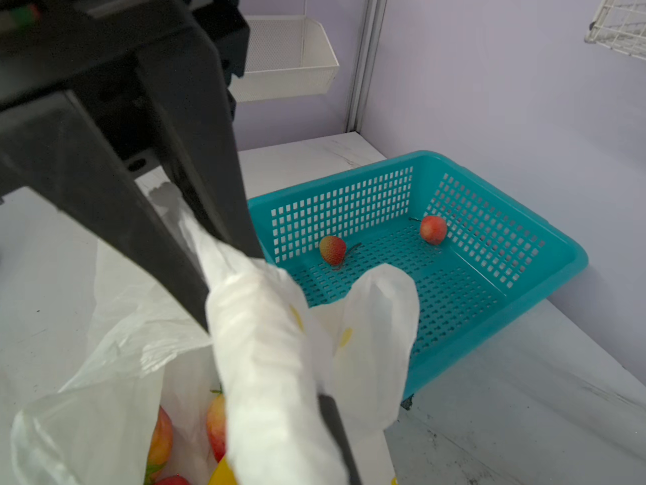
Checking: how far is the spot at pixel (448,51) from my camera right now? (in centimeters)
56.6cm
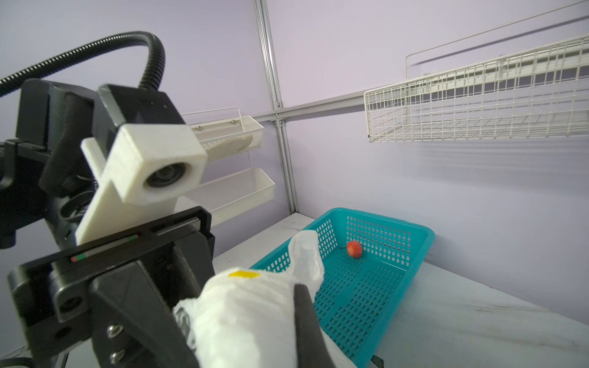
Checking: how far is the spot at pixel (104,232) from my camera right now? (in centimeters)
11.7cm
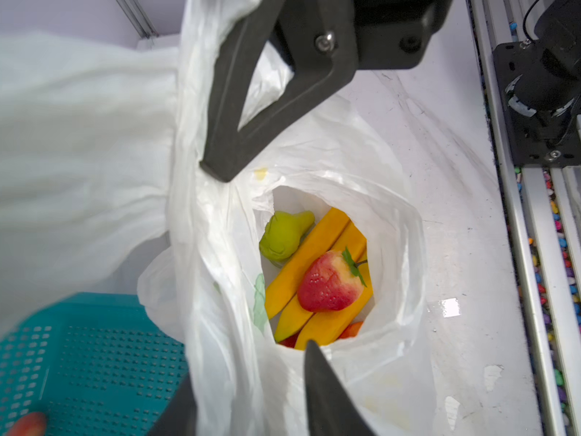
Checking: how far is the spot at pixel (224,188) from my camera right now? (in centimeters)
8.3cm
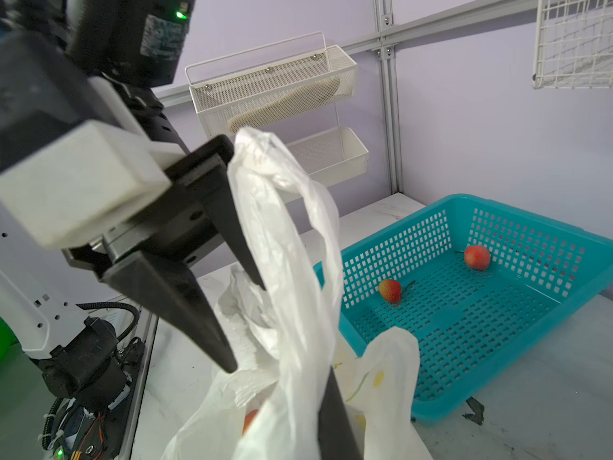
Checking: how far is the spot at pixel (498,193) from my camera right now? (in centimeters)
53.6cm
